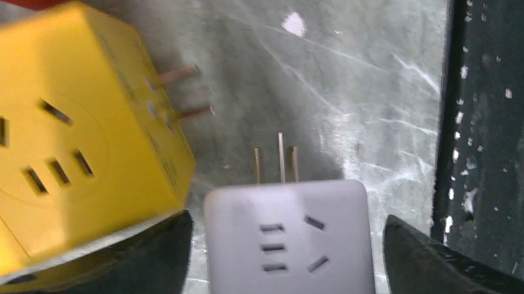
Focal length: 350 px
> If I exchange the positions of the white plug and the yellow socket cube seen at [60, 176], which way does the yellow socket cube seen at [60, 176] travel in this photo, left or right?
right
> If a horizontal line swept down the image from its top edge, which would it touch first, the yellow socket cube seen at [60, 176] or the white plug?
the yellow socket cube
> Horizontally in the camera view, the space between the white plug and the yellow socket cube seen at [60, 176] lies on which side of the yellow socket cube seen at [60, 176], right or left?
right
